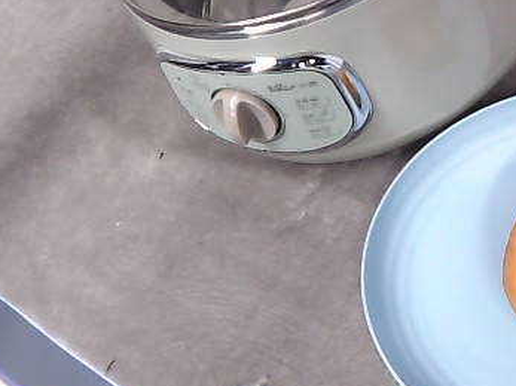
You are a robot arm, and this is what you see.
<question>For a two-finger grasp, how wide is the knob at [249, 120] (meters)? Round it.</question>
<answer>~0.04 m</answer>
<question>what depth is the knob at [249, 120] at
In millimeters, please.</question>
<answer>~359 mm</answer>
